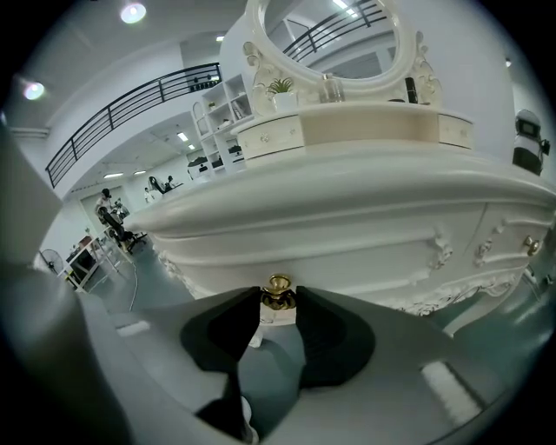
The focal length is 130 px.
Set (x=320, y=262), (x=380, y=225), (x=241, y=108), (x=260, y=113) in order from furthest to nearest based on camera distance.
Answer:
(x=241, y=108)
(x=260, y=113)
(x=320, y=262)
(x=380, y=225)

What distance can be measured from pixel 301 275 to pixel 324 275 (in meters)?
0.018

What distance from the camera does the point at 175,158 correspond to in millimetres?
3347

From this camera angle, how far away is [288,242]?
89 millimetres

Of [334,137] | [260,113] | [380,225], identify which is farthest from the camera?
[260,113]

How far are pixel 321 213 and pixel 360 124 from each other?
1.134ft

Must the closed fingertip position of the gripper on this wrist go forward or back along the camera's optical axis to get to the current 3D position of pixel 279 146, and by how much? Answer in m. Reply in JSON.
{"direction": "forward", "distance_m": 0.190}

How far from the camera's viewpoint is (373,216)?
6.8 centimetres

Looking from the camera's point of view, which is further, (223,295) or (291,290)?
(291,290)

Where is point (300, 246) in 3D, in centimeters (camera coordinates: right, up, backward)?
(1.6, -1.7, -8.9)

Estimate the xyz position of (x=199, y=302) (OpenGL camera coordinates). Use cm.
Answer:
(-4.4, -4.6, -6.2)

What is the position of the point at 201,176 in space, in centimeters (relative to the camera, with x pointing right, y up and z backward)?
(-147.9, 90.4, -227.9)

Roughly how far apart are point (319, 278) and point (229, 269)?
77 millimetres

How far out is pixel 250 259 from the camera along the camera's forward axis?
100 mm

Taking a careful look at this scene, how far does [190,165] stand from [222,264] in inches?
114.51

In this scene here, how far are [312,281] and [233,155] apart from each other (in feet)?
8.674

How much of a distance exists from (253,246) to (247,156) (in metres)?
0.326

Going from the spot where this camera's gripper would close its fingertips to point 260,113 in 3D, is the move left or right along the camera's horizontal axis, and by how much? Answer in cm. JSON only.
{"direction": "left", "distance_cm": 4.7}

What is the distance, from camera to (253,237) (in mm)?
91

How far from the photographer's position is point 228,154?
189.4cm

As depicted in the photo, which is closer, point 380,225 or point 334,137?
point 380,225

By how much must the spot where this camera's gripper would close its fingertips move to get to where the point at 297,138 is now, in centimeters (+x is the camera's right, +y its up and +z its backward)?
(5.7, 25.5, -17.7)

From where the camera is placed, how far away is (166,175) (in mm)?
3408

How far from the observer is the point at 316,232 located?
8.1cm

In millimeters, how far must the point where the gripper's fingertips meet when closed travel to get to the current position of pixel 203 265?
64

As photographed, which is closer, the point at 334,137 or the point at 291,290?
the point at 291,290

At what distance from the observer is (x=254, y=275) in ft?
0.353
